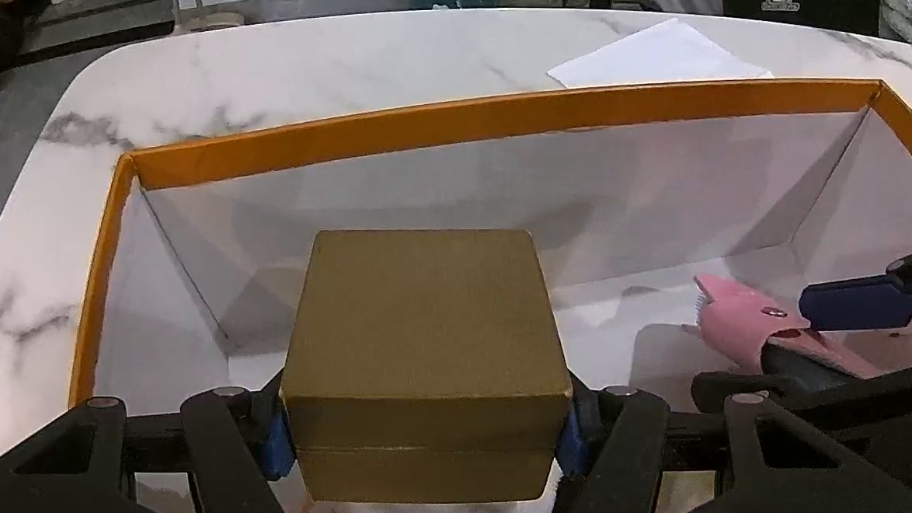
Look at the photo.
Question: need width of the small brown box
(Unit: cm) Digits only.
Answer: 5.5

